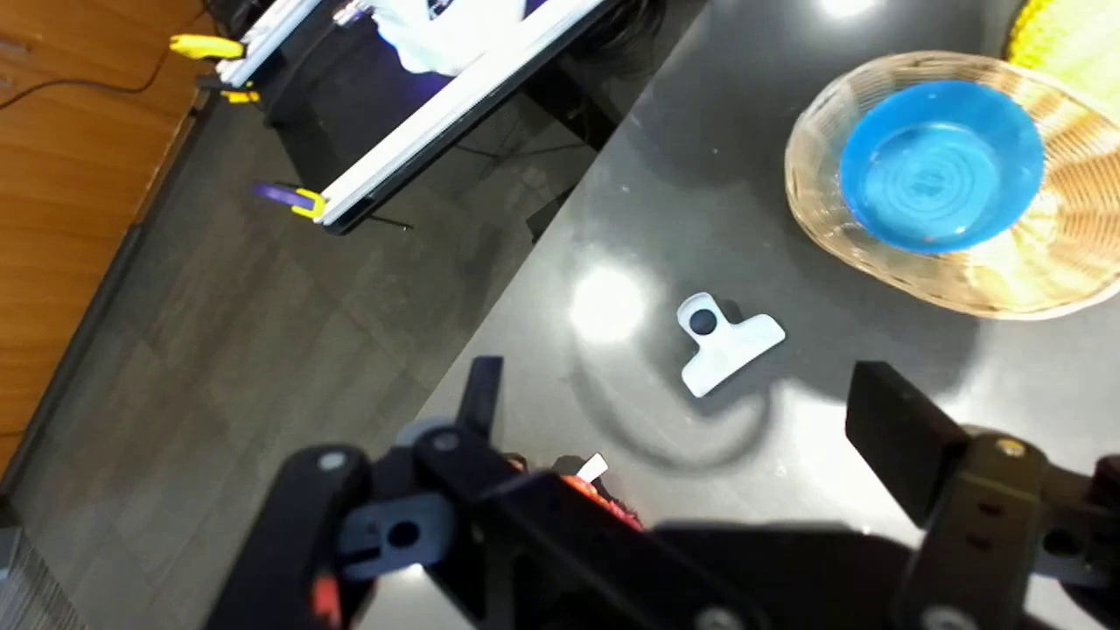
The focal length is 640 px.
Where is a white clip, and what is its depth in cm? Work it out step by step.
Position in the image: (726, 345)
Endpoints: (690, 295), (742, 368)
Span in pixels = √((742 - 690)² + (368 - 295)²) = 90 px
Real span ≈ 7.3 cm
Depth = focal length · real span / span in pixels = 640 · 7.3 / 90 = 51.9 cm
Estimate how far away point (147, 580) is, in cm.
215.2
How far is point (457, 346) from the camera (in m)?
1.70
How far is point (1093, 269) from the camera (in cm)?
41.7
